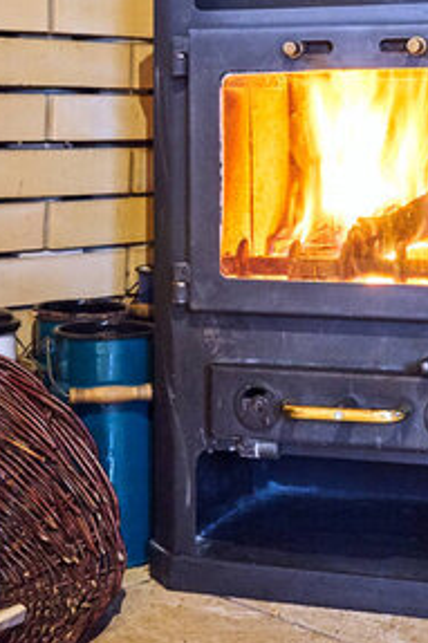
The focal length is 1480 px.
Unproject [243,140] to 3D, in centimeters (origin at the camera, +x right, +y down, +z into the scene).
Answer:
(5, -29, 232)

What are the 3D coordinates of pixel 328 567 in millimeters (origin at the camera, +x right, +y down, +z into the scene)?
(183, 393, 2378)

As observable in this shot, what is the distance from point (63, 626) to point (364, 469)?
84 centimetres

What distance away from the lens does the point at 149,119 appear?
119 inches

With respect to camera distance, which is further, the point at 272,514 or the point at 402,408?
the point at 272,514

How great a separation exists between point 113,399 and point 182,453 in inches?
6.1

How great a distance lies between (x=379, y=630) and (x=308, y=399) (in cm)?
36

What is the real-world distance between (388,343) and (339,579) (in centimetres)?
39

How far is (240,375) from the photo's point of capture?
2347 mm

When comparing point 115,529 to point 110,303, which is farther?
point 110,303

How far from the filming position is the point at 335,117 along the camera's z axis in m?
2.28

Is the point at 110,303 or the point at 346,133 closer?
the point at 346,133

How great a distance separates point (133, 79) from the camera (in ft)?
9.83

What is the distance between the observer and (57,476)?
2.28 metres

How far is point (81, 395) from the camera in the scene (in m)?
2.48

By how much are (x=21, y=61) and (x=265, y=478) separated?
92 centimetres

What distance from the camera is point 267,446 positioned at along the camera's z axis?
2337 millimetres

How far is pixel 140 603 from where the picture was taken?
7.81 ft

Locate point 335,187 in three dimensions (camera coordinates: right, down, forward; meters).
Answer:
(0.19, -0.21, 2.29)

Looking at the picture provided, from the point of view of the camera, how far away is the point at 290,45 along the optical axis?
2.22 meters

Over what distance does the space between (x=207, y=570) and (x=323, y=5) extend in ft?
3.10
